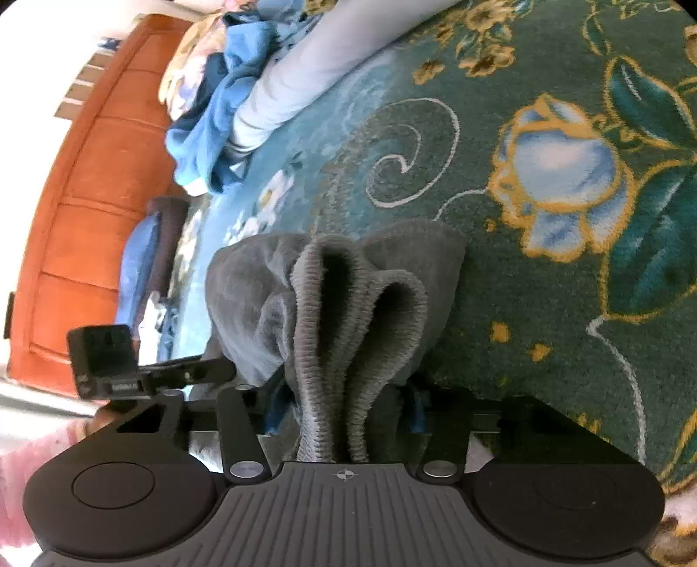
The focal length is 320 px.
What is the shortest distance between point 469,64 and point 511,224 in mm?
125

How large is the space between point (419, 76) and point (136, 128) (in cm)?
129.9

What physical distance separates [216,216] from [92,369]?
44.0cm

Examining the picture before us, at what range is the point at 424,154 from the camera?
183mm

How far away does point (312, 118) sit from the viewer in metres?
0.337

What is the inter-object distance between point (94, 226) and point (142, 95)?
599 mm

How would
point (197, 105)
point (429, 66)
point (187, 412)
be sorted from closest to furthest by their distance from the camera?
point (187, 412) < point (429, 66) < point (197, 105)

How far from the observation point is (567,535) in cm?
3.3

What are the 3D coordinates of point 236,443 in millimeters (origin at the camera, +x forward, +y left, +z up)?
(65, 24, -32)

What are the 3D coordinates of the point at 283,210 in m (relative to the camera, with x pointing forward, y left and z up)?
(0.337, 0.065, 0.095)

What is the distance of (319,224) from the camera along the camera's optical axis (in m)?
0.266

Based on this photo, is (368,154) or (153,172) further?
(153,172)

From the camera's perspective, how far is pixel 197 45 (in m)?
0.814

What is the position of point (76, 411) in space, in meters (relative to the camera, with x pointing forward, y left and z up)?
(0.975, 1.138, -0.476)

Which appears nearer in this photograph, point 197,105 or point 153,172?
point 197,105

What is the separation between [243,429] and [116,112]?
148.8 centimetres

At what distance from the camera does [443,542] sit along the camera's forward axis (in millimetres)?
39

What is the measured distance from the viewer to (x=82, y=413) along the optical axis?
38.78 inches

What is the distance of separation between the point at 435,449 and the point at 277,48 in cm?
55.8

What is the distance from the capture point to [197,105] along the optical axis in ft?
1.679

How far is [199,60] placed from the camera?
0.745m

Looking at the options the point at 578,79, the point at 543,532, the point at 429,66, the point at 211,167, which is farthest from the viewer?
the point at 211,167

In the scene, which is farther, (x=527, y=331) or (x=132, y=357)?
(x=132, y=357)
